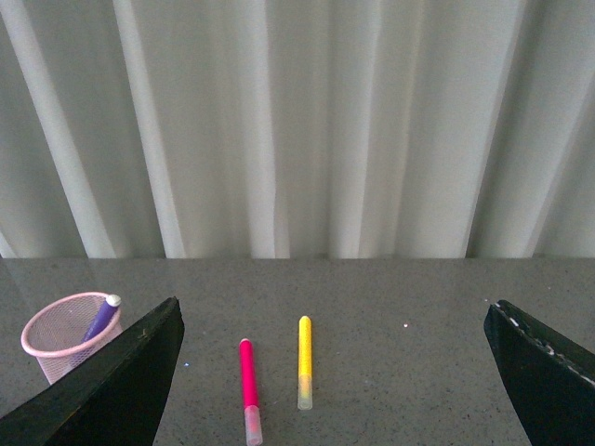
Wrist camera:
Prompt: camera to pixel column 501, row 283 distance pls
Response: 0.580m

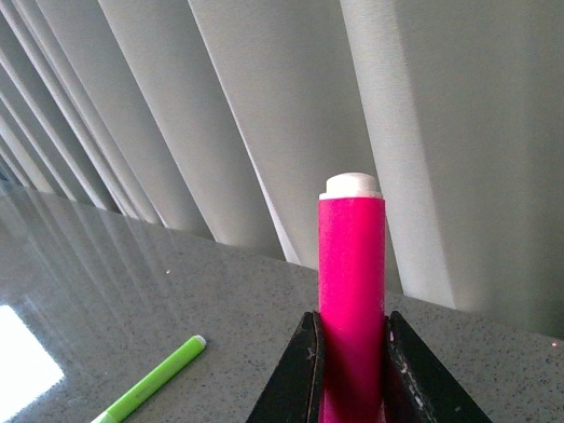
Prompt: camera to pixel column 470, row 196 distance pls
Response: 0.306m

